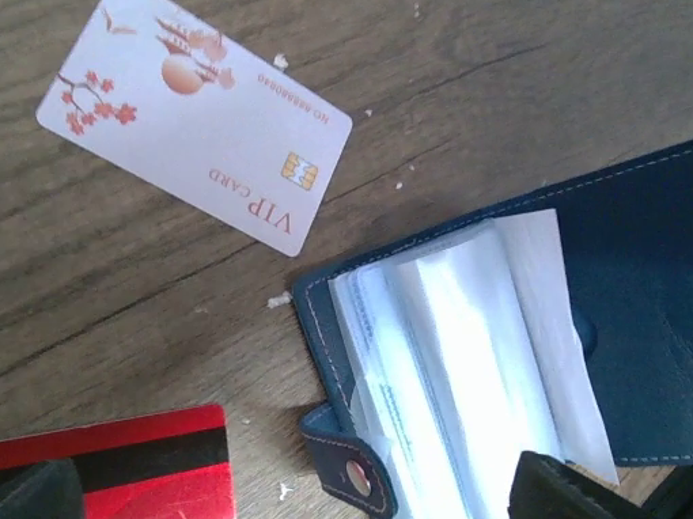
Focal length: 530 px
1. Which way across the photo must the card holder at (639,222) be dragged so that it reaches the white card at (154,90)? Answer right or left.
left
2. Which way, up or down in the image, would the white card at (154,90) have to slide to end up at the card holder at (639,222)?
down
